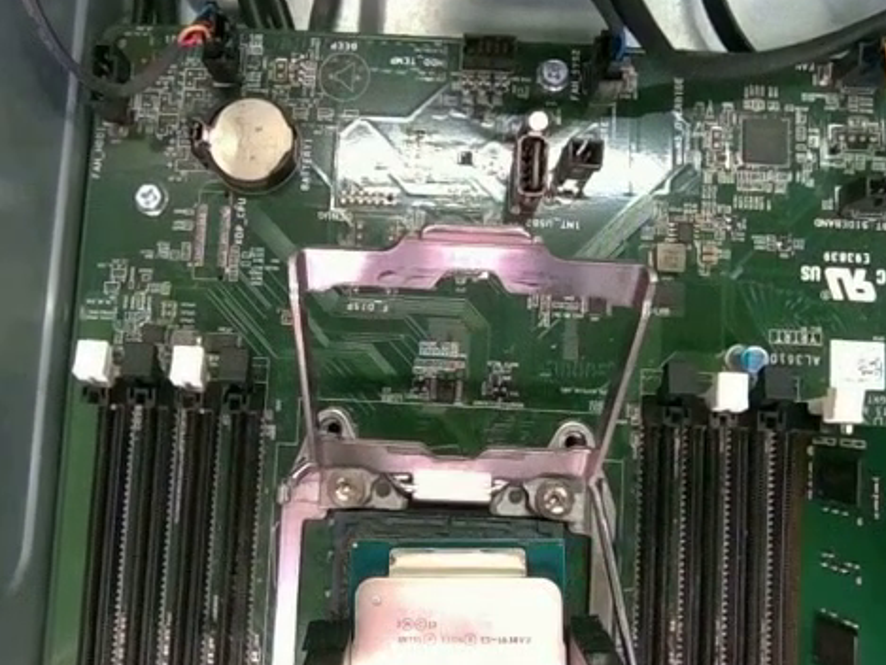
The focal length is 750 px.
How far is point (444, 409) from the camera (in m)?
0.174
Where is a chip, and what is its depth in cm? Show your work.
Position in the image: (766, 135)
Endpoints: (741, 141), (788, 141)
Apparent size = 788 - 741 = 47 px
Real size ≈ 1.1 cm
Depth = focal length * real size / apparent size = 750 * 1.1 / 47 = 17.6 cm
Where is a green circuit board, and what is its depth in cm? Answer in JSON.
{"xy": [718, 187], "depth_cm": 17.9}
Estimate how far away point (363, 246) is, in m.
0.178
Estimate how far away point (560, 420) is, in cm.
17.4
